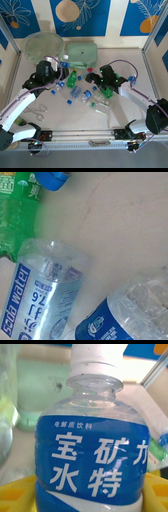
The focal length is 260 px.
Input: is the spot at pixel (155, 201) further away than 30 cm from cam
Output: no
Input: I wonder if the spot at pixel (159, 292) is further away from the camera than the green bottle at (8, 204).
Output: no
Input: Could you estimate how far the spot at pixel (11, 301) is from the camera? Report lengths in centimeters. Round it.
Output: 24
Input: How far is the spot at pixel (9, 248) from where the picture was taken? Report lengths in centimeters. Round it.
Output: 26
